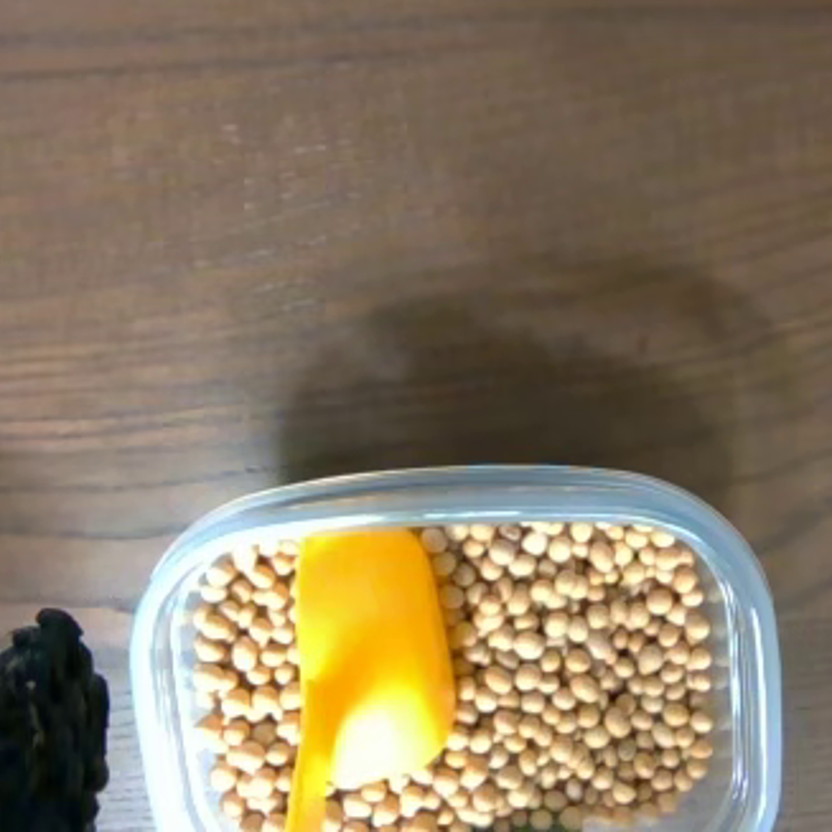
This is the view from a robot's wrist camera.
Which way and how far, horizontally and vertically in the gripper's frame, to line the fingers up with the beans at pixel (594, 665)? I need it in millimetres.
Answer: Move 30 millimetres to the right and 95 millimetres down.
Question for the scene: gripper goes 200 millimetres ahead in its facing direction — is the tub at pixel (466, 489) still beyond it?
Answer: Nope
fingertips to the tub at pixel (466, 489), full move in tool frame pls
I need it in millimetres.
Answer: The fingertips will meet the tub at pixel (466, 489) after a gripper-frame move of 4 millimetres to the left, 39 millimetres down and 99 millimetres forward.
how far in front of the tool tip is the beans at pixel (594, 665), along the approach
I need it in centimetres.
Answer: Approx. 9.9 centimetres.
